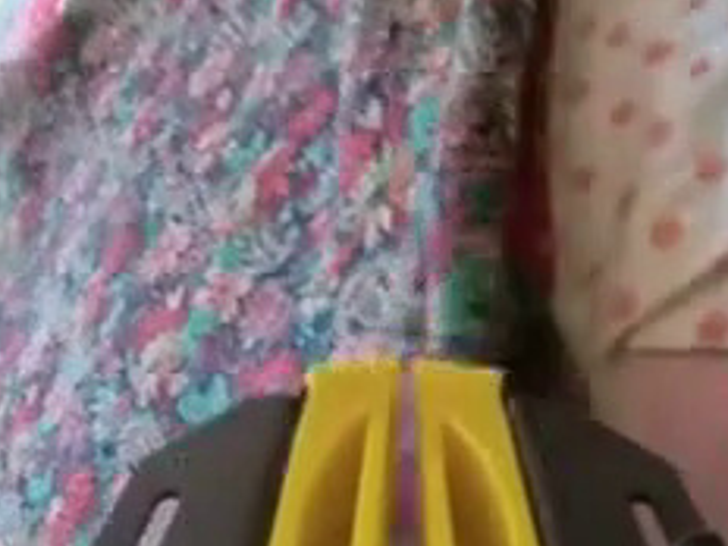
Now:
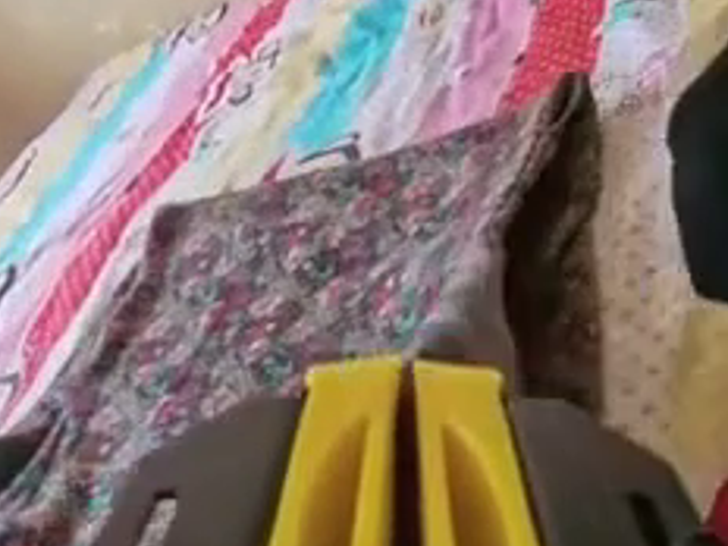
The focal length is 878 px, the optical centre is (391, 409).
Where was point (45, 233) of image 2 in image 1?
[13, 4]
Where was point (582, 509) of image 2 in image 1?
on the gripper
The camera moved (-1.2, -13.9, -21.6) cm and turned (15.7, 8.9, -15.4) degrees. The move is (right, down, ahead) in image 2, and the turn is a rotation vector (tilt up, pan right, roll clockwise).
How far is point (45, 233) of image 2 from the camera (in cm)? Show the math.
In image 1: (13, 4)
Lens distortion: too large to triangulate
Depth ≈ 144.1 cm
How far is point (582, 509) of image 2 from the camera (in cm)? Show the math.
In image 1: it moves with the camera, so can't triangulate
Depth ≈ 9.3 cm
